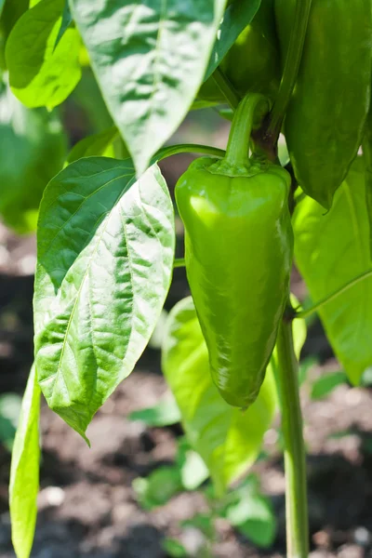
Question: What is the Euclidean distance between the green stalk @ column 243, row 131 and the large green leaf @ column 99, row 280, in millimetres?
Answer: Approx. 85 millimetres

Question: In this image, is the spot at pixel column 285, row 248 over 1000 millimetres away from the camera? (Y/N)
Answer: N

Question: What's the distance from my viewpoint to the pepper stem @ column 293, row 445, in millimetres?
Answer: Approx. 567 millimetres

